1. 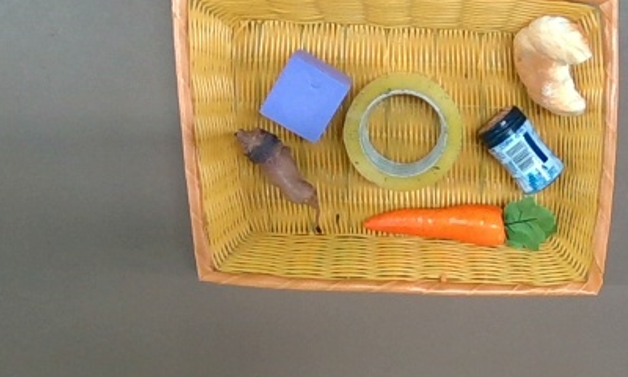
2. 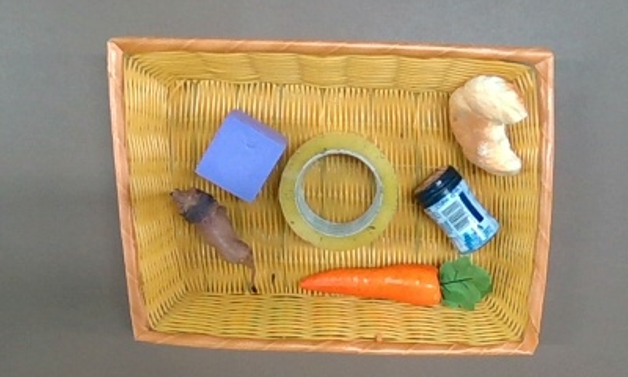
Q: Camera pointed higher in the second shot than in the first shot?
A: Yes
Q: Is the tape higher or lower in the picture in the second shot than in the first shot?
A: Lower
